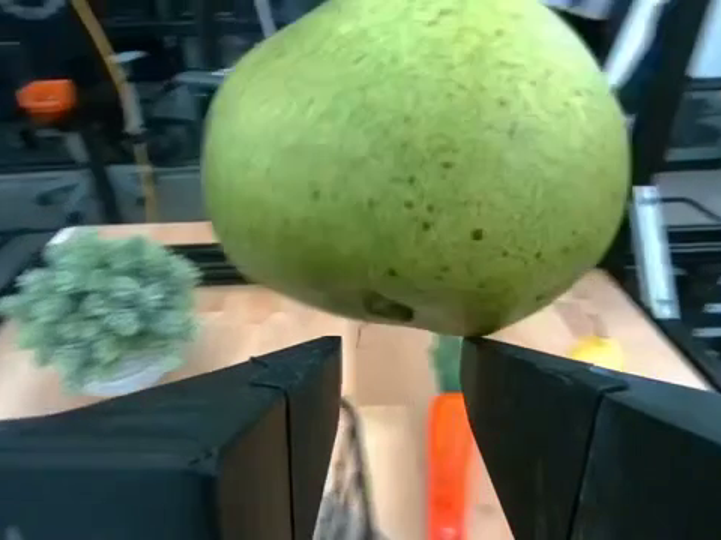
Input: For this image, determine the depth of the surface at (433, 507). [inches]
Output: 13.1 in
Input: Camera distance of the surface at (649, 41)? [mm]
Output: 474 mm
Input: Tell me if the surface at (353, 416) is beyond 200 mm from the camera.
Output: yes
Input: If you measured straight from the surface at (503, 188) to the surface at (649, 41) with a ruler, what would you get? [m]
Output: 0.515 m
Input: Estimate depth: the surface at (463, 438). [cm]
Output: 36.5 cm
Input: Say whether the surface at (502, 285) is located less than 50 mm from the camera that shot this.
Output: no
